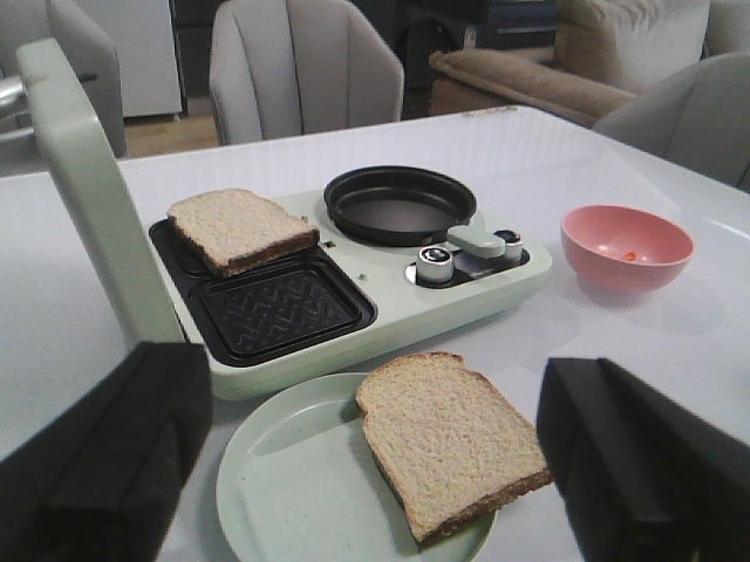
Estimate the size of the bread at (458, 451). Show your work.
True size ≈ 13.1 cm
Edge pixels: (411, 355), (488, 512)
Size in pixels = √((488 - 411)² + (512 - 355)²) = 175 px
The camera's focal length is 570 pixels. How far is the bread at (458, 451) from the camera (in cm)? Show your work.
Distance from the camera = focal length × true size / size in pixels = 570 × 13.1 / 175 = 42.7 cm
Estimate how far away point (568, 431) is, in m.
0.09
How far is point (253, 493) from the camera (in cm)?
38.3
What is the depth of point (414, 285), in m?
0.50
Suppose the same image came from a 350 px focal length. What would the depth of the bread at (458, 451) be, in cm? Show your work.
Distance from the camera = focal length × true size / size in pixels = 350 × 13.1 / 175 = 26.2 cm
